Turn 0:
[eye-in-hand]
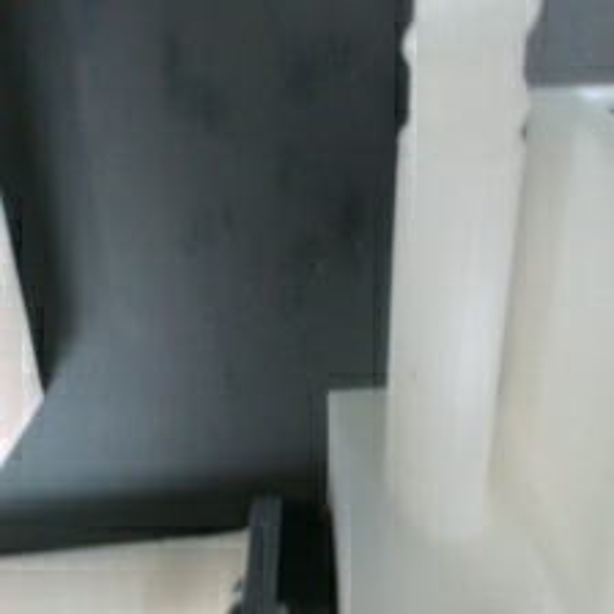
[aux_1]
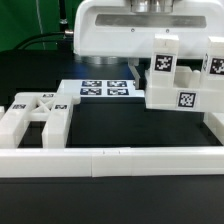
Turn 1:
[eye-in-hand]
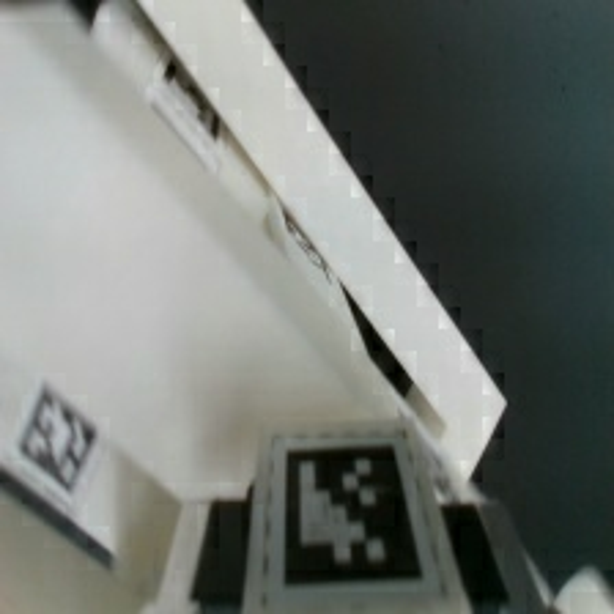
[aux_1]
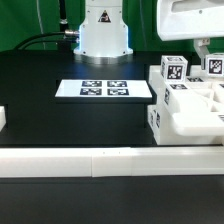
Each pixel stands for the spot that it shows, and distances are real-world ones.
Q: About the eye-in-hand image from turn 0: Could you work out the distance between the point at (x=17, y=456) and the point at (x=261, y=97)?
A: 13.5 cm
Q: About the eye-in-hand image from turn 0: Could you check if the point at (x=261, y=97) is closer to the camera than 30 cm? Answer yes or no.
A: yes
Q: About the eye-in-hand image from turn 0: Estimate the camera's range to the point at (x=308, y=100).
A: 14.6 cm
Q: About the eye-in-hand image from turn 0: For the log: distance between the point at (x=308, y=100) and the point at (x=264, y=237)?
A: 3.2 cm
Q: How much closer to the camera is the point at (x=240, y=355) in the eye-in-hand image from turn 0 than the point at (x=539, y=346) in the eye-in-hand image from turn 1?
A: 4.8 cm
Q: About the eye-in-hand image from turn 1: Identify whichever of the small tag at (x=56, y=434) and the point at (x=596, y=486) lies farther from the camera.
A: the point at (x=596, y=486)
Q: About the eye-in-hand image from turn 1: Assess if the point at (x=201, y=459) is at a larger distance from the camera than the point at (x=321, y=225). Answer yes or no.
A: no
